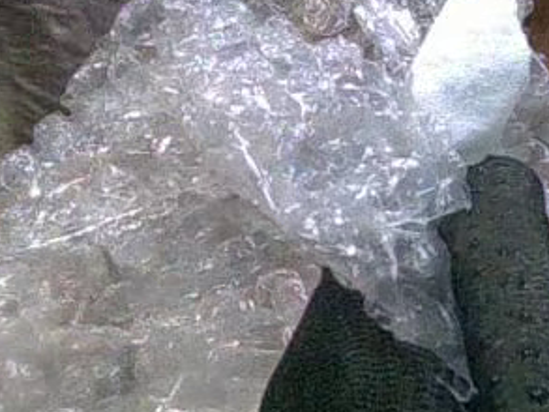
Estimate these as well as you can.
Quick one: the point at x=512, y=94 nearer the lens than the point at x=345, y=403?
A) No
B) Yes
A)
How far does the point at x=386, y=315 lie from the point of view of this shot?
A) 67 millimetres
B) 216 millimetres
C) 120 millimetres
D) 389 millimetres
A)
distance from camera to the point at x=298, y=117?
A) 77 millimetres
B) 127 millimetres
A)
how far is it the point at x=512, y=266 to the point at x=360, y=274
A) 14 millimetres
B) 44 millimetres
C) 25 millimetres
A)
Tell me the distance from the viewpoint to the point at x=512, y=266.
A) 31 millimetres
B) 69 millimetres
B)
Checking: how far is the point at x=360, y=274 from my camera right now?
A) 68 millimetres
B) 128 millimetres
A)
